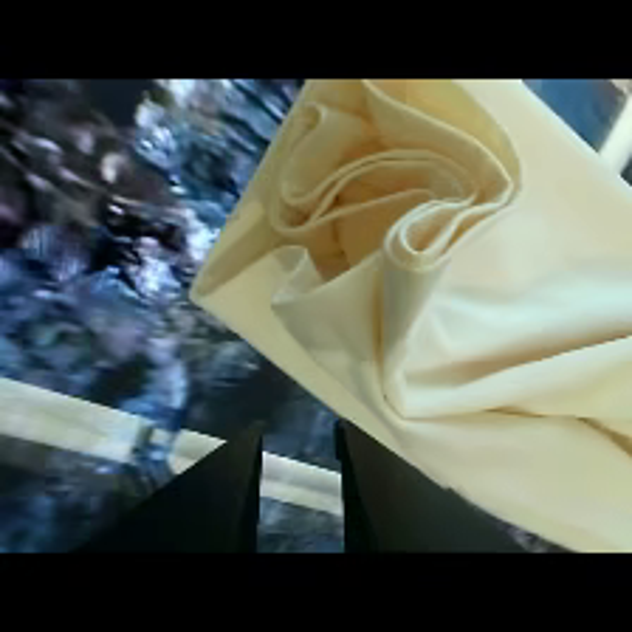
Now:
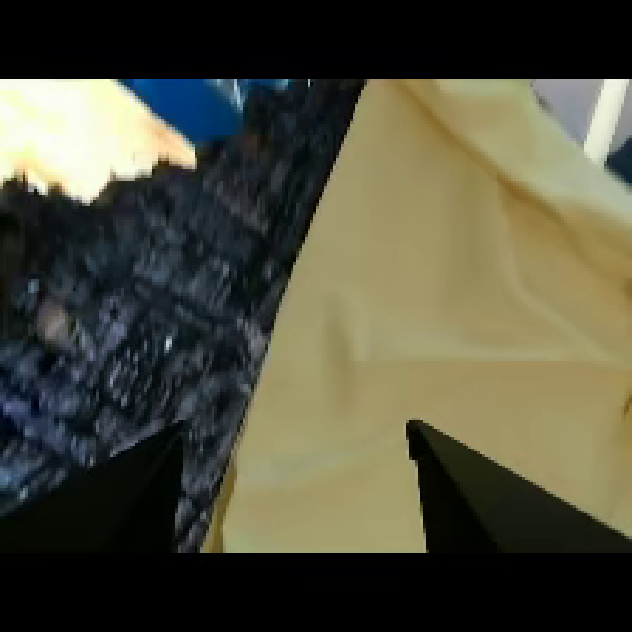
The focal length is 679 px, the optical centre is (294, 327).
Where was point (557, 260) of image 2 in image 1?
out of view
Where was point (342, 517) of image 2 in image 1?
[340, 402]
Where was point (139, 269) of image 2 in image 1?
out of view
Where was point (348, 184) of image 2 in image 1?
out of view
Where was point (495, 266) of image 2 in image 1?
out of view
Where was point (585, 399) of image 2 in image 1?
out of view
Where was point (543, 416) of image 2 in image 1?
out of view
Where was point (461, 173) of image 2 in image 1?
out of view
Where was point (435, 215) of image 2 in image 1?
out of view
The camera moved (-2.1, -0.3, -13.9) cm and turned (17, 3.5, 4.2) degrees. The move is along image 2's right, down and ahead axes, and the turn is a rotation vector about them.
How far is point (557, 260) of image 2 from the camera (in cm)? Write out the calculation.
In image 1: out of view, so can't triangulate
Depth ≈ 46.4 cm
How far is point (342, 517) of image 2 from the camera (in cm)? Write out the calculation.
In image 1: (340, 402)
Lens distortion: small
With the camera's turn undone = (340, 402) rotated by (-17, -3.5, -4.2) degrees = (314, 616)
Parallax in y = 616 − 517 = 99 px
Pixels from centre = 616 − 327 = 289 px
Depth = (focal length × move down − pixels from centre × move ahead) ÷ parallax = (679 × (-0.3) − 289 × (-13.9)) ÷ 99 = (-203.7 − (-4017.1)) ÷ 99 = 3813.4 ÷ 99 = 38.5 cm
